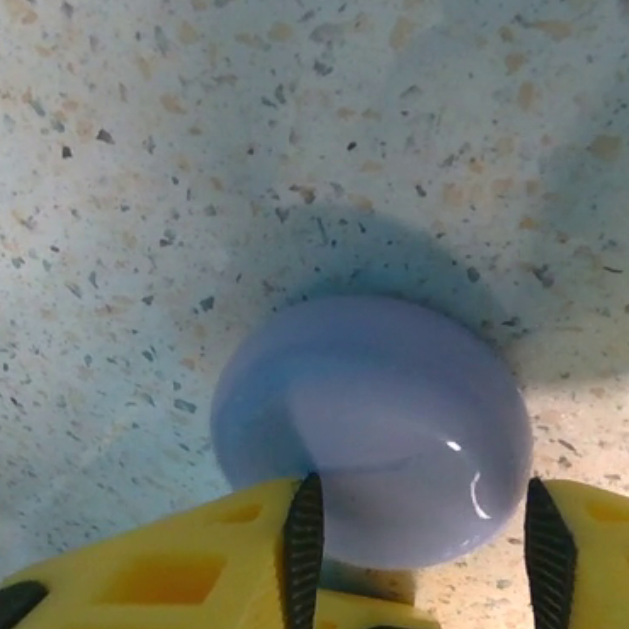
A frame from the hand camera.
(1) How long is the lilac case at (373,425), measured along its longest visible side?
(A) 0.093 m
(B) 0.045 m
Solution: B
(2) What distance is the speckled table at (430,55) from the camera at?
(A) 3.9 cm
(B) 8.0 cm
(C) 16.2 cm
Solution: B
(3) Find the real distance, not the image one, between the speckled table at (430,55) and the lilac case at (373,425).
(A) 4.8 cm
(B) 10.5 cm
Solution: A
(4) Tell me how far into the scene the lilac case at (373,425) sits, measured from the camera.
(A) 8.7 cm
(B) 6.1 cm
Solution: A
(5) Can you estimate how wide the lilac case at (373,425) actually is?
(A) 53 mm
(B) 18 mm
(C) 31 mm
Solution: C
